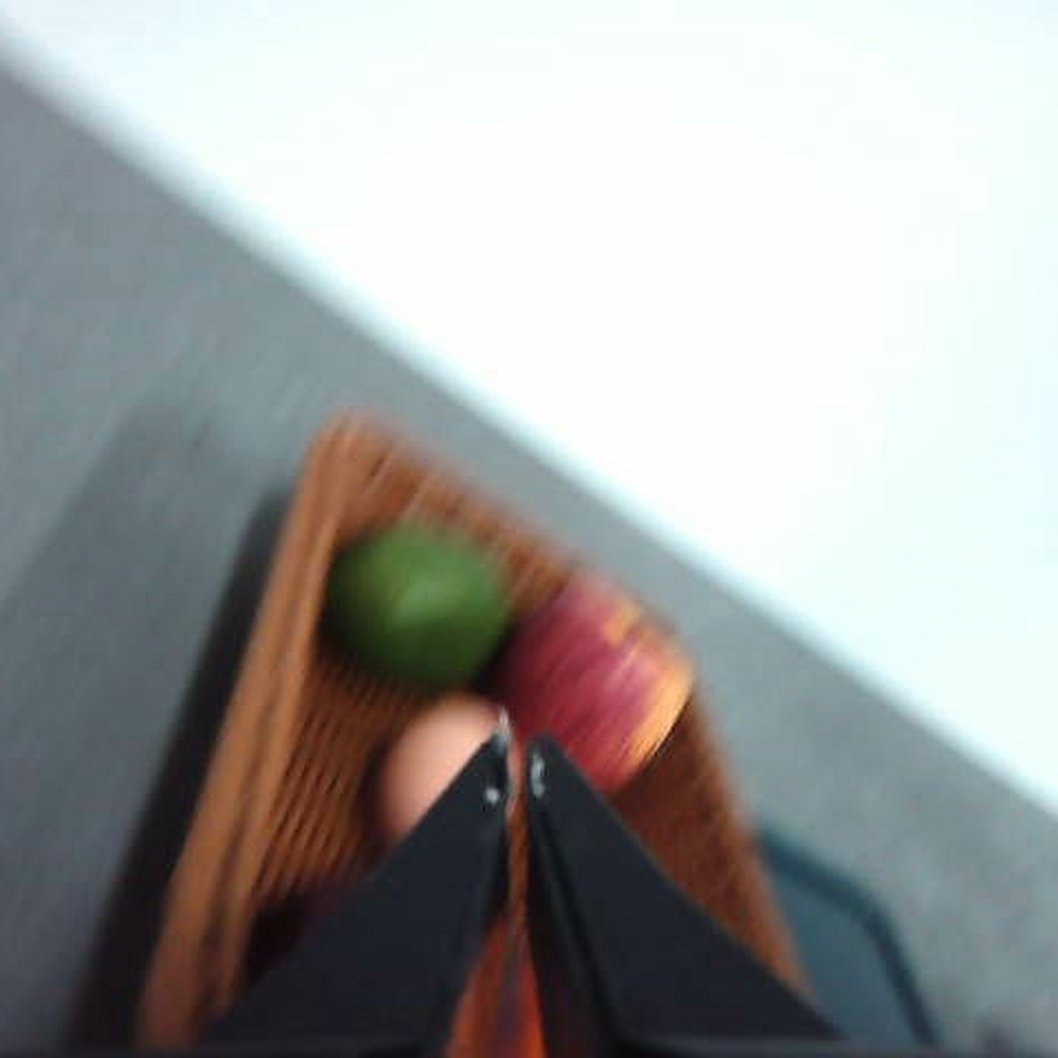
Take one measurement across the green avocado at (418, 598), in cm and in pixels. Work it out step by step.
Actual span ≈ 5.5 cm
Opposite edges: (392, 676), (442, 532)
Apparent span = √((442 − 392)² + (676 − 532)²) = 152 px
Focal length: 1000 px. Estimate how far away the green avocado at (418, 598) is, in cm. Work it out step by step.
Distance = focal length × actual span ÷ apparent span = 1000 × 5.5 ÷ 152 = 36.2 cm
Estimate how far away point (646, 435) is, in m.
0.787
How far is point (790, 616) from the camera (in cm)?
86.8
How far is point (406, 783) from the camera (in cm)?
29.7
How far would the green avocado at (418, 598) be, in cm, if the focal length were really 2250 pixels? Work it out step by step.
Distance = focal length × actual span ÷ apparent span = 2250 × 5.5 ÷ 152 = 81.4 cm
